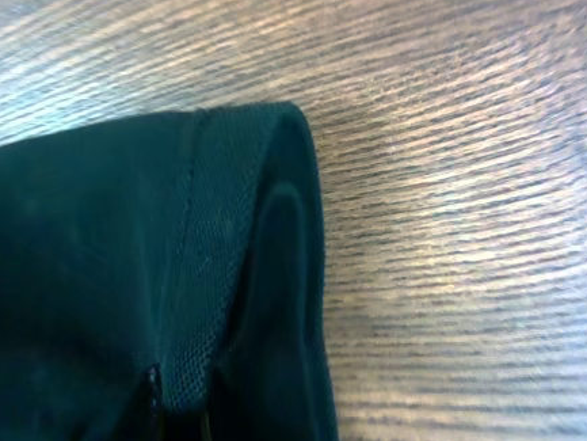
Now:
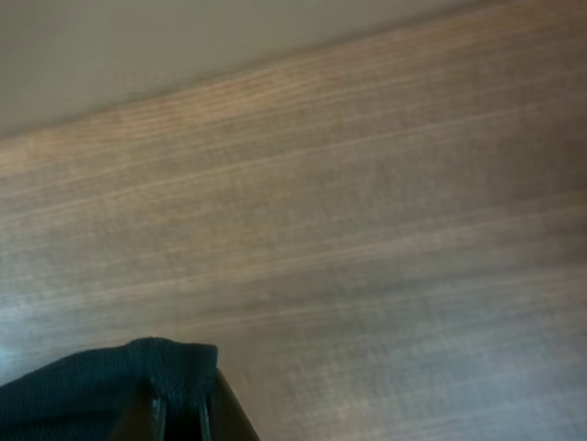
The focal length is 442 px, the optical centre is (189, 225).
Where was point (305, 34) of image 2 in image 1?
out of view
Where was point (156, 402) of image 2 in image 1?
on the gripper
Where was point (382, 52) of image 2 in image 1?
out of view
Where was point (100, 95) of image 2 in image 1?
out of view
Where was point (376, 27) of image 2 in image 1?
out of view
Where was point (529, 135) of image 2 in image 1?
out of view
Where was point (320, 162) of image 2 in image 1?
out of view
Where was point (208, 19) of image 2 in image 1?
out of view
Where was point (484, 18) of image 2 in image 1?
out of view
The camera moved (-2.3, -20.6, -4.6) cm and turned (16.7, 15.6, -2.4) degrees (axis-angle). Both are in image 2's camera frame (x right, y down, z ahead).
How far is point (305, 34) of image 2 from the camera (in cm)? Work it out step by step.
Same point in image 1: out of view, so can't triangulate
Estimated depth ~ 21.7 cm
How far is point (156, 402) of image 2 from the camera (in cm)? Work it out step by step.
Same point in image 1: it moves with the camera, so can't triangulate
Estimated depth ~ 7.3 cm
